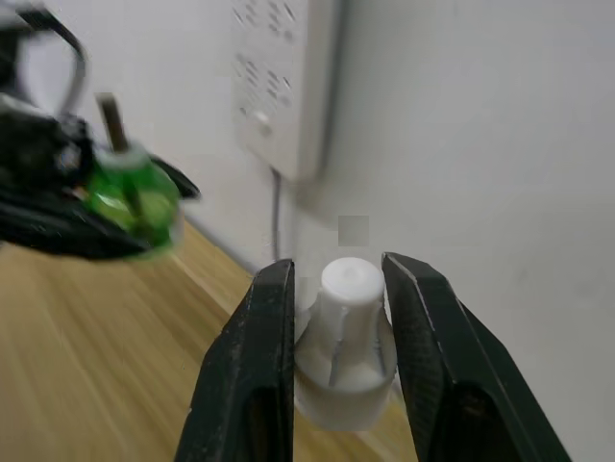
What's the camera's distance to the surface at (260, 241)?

433 mm

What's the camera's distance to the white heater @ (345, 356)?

85 mm

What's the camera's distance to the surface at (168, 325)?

395 mm

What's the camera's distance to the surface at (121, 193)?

169 mm

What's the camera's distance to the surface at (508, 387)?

60 mm

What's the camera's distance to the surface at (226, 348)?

67 mm

